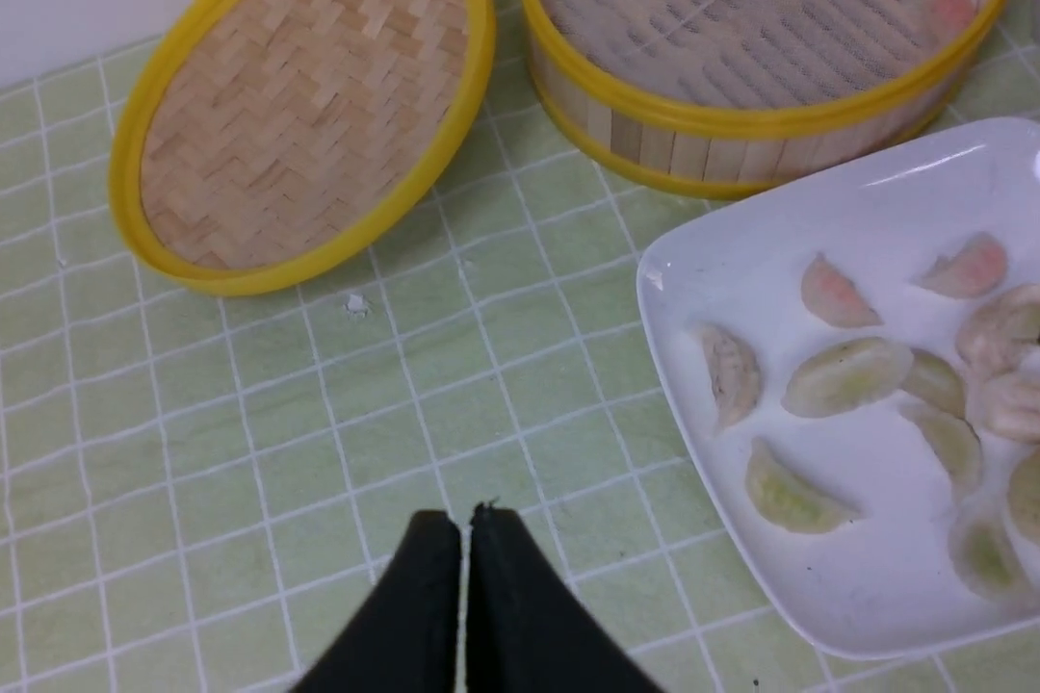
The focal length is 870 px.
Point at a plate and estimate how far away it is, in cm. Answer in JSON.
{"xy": [835, 578], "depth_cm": 40.2}
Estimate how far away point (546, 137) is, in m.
0.520
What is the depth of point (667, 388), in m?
0.431
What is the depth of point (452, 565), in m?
0.098
